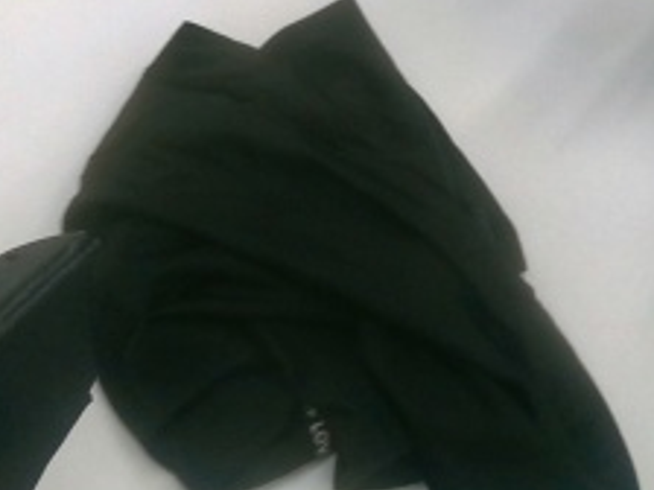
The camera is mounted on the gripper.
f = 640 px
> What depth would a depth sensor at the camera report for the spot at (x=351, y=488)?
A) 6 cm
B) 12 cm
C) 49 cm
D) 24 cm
D) 24 cm
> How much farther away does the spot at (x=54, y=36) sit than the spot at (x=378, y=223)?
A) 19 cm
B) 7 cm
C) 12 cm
C) 12 cm
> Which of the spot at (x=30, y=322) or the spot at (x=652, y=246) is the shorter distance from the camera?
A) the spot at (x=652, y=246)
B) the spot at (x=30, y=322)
B) the spot at (x=30, y=322)
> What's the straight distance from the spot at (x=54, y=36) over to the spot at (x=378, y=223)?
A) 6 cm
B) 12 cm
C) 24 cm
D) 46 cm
C) 24 cm
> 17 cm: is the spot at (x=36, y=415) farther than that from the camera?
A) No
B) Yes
A) No
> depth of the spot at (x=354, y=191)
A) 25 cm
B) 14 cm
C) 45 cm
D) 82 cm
A) 25 cm
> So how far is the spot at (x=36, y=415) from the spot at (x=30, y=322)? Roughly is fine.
1 cm
